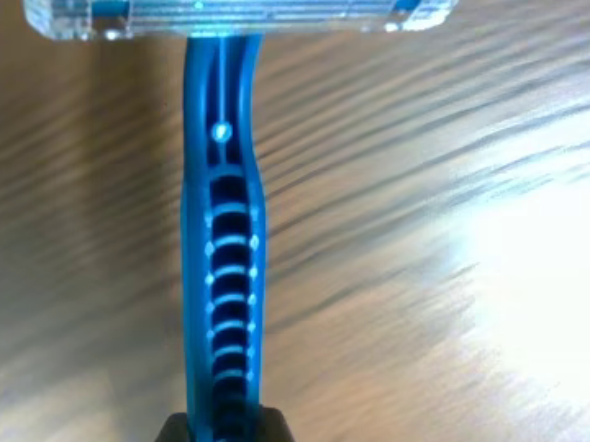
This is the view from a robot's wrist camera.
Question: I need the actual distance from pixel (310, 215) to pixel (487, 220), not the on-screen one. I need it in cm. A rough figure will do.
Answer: 3 cm

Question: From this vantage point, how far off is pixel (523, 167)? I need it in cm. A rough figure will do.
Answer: 10 cm

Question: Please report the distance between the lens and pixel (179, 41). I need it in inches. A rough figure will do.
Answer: 3 in

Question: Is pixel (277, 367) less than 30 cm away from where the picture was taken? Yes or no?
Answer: yes

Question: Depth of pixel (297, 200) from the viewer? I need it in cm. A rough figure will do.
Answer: 10 cm

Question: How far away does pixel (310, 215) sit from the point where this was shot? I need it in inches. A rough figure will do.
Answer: 4 in

